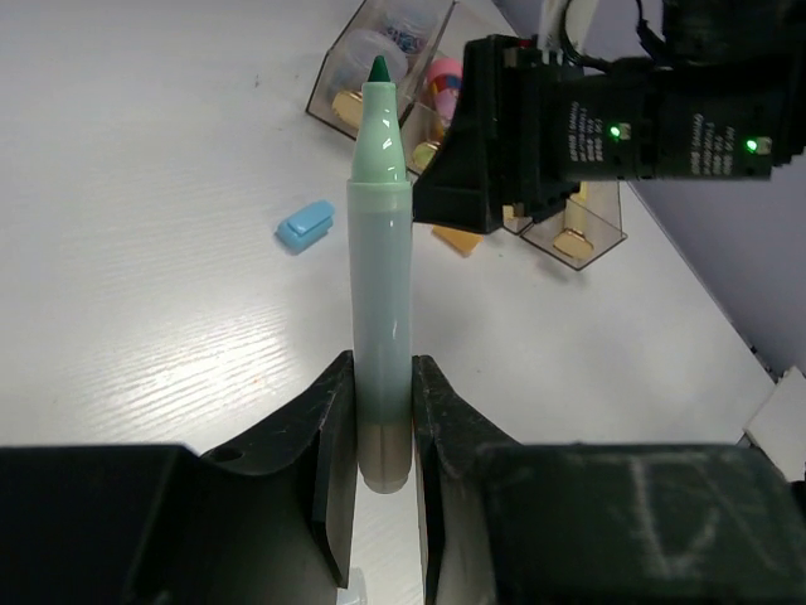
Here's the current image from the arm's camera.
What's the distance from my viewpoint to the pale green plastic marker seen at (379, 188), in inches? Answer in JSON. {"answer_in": 3.9}
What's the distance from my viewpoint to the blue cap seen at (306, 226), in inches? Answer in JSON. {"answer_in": 14.0}
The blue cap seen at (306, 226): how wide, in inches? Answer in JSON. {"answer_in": 0.9}
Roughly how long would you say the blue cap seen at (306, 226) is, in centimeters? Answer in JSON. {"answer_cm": 4.7}
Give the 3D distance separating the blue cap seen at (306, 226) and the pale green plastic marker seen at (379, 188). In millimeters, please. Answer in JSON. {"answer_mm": 267}
